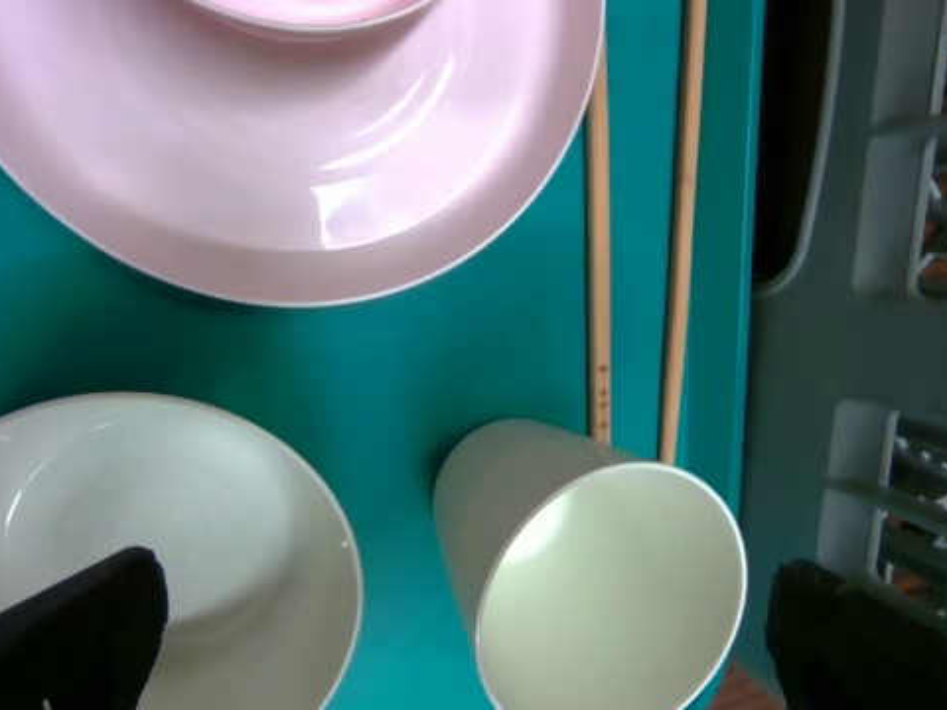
[request] To fix the centring error on the pale pink plate at (291, 174), should the camera be rotated left or right?
(A) right (B) left
[reply] B
[request] Is the claim 'the bowl at (97, 474) is not on the right side of the photo' correct?
(A) no (B) yes
[reply] B
[request] Suppose another picture is butted against this photo's right edge. Is the bowl at (97, 474) nearer that shared border than the opposite edge?
(A) no (B) yes
[reply] A
